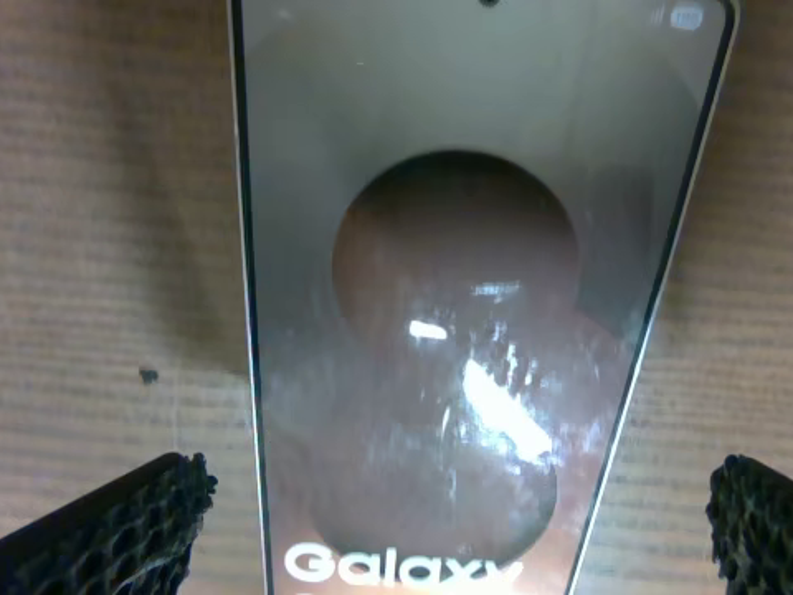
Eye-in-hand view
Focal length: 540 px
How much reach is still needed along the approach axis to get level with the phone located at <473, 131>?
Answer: The phone located at <473, 131>: 2.3 centimeters.
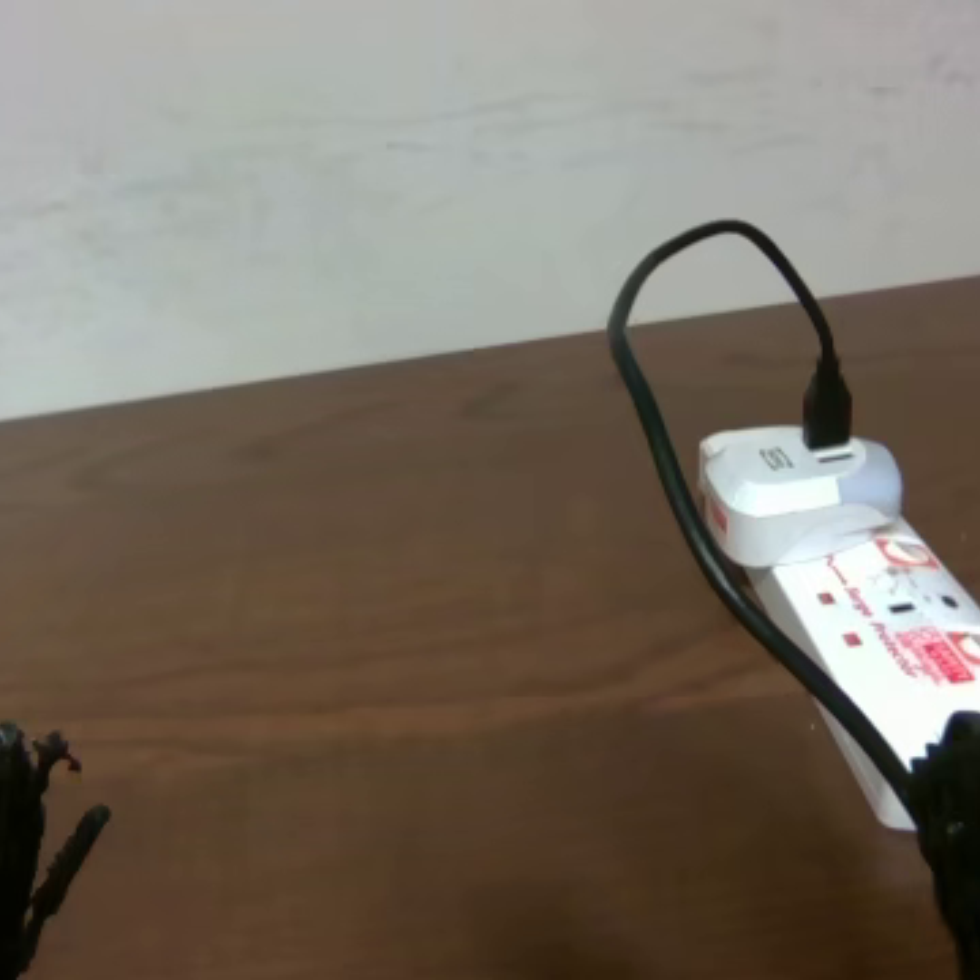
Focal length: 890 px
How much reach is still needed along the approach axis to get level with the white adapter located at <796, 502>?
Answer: The white adapter located at <796, 502>: 22.3 centimeters.
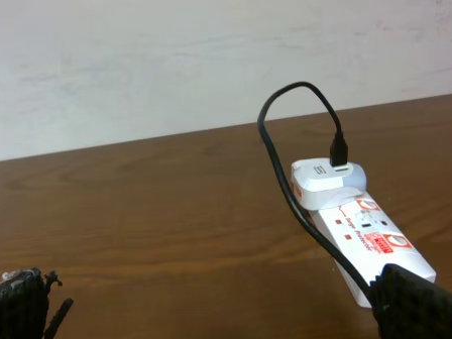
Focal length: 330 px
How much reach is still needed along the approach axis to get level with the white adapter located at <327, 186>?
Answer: The white adapter located at <327, 186>: 22.3 centimeters.
